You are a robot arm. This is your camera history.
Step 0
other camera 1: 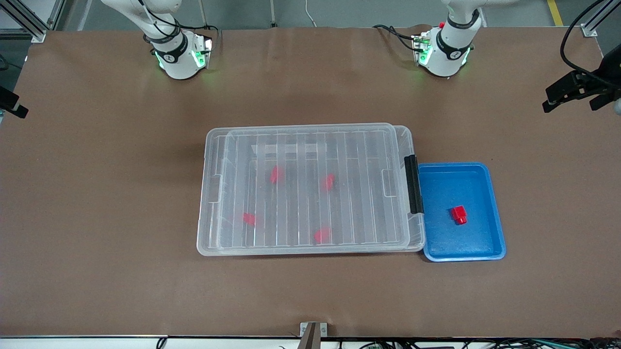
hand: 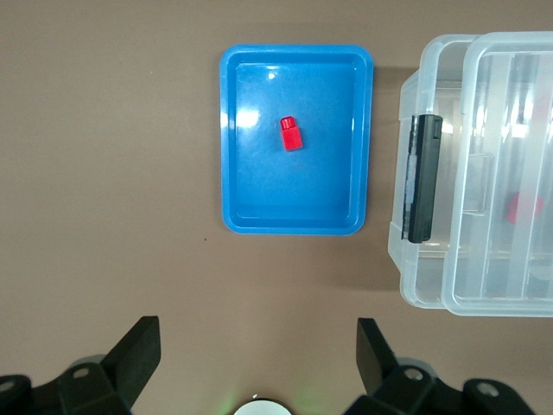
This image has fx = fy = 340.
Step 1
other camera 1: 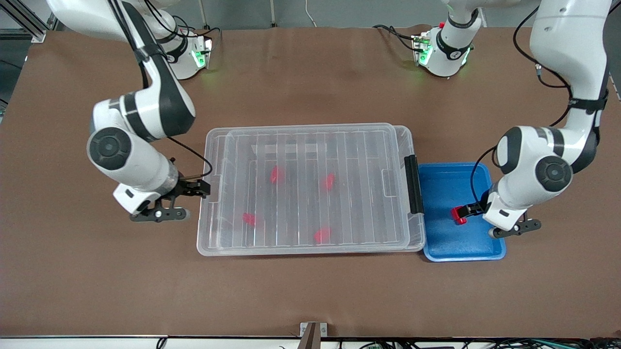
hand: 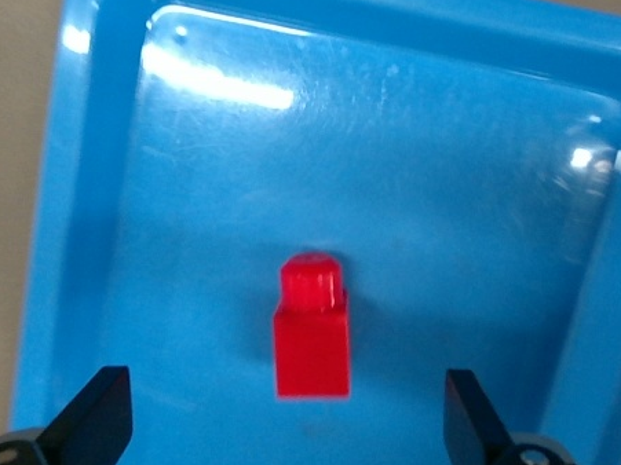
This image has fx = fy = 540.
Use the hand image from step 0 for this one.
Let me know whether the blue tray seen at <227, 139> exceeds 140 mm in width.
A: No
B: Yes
B

